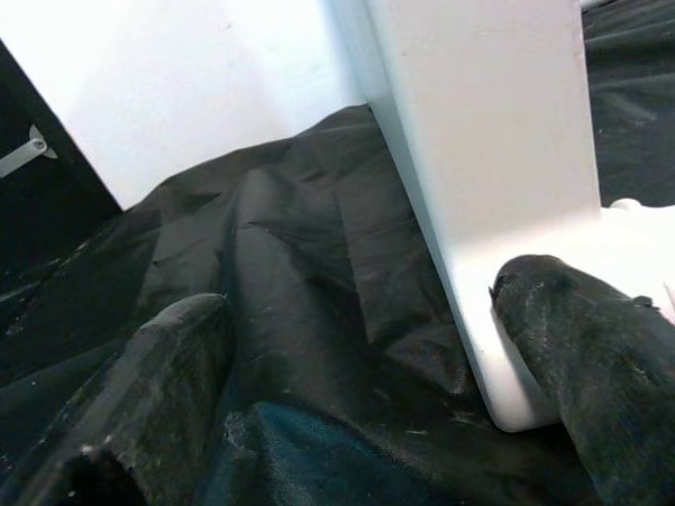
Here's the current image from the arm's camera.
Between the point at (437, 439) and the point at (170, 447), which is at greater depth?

In this photo, of the point at (437, 439) and the point at (170, 447), the more distant one is the point at (437, 439).

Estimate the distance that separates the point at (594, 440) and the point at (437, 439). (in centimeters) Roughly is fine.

Measured point to point, the point at (594, 440) and the point at (437, 439) are 6 centimetres apart.

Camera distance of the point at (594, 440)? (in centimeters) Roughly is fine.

Looking through the camera, the point at (594, 440) is about 7 centimetres away.

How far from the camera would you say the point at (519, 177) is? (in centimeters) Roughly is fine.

In this image, the depth of the point at (519, 177) is roughly 11 centimetres.

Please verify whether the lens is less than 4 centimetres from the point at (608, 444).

No

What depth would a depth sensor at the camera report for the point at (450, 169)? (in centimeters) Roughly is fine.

Along the camera's viewing axis, the point at (450, 169) is 11 centimetres out.

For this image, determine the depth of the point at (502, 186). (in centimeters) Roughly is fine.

Looking through the camera, the point at (502, 186) is about 11 centimetres away.

